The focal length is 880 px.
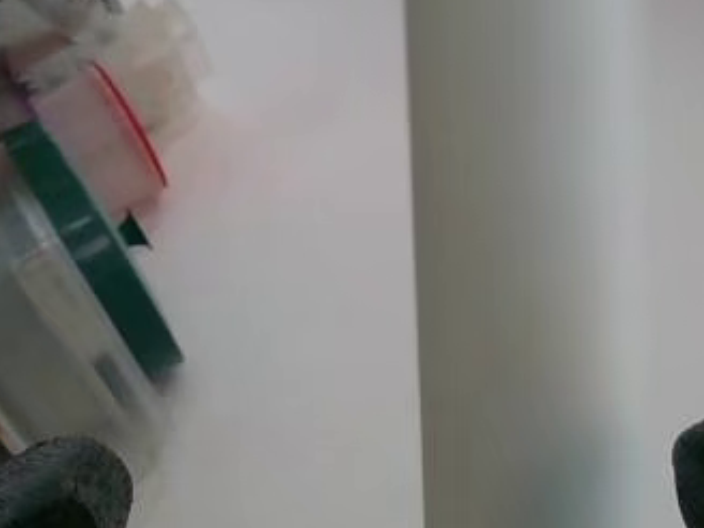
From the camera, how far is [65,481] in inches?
3.22

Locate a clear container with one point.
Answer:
(24, 275)

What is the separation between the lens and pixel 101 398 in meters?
0.900

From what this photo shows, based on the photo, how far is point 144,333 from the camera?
900 mm

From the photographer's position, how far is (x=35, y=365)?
865mm

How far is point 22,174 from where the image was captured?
35.83 inches

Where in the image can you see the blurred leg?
(516, 342)

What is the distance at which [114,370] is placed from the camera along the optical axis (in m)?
0.895

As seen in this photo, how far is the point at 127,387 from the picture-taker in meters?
0.904

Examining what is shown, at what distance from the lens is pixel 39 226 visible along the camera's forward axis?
0.865m
